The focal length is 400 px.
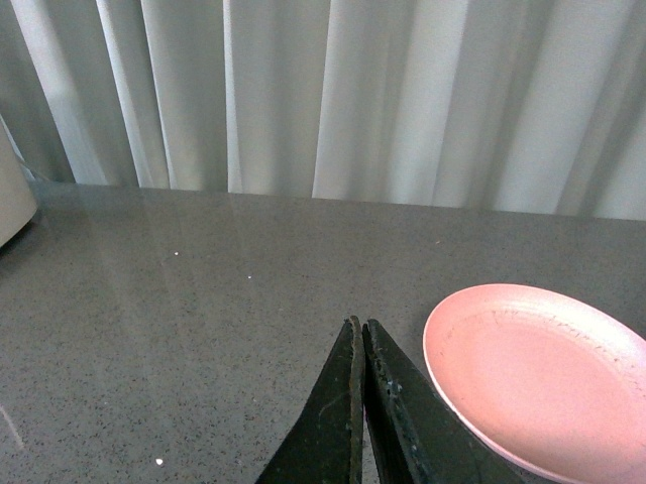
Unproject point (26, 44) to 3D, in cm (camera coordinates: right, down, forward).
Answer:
(-46.5, -31.9, 62.8)

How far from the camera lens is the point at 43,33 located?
603 mm

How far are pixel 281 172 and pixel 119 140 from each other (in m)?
0.31

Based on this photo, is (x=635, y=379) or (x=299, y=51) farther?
(x=299, y=51)

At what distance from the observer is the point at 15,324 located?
445 mm

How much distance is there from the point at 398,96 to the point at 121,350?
20.24 inches

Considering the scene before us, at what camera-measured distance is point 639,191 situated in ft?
2.12

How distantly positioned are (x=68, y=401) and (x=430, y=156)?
57.0cm

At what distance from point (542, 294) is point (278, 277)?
1.033 feet

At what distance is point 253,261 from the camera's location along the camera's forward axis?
555 millimetres

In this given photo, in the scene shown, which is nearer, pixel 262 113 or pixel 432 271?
pixel 432 271

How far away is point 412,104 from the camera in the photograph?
24.15 inches

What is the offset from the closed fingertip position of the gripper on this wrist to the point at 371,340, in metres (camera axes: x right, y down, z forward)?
(0.002, -0.001, -0.013)

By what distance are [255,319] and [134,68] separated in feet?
1.47

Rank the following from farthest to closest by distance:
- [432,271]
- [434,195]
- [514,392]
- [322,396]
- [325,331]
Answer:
[434,195], [432,271], [325,331], [514,392], [322,396]

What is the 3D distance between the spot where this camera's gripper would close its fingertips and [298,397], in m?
0.29

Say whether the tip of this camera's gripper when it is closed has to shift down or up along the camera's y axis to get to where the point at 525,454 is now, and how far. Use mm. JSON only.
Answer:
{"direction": "down", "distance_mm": 142}

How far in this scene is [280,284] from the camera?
0.51m

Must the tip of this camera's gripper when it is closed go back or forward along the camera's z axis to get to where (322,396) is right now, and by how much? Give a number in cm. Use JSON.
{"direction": "back", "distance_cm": 3.1}

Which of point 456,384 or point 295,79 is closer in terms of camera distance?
point 456,384

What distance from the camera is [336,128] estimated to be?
63.2cm

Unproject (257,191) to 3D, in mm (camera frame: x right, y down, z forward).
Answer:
(-116, -103, 729)

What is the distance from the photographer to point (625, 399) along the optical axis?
36.2cm

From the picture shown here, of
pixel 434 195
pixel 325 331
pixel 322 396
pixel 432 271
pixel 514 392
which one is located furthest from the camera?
pixel 434 195

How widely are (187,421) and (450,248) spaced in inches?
16.35

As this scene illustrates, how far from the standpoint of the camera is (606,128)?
0.61 m

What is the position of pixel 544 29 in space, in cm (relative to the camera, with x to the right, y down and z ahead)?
(30.6, -30.0, 54.8)
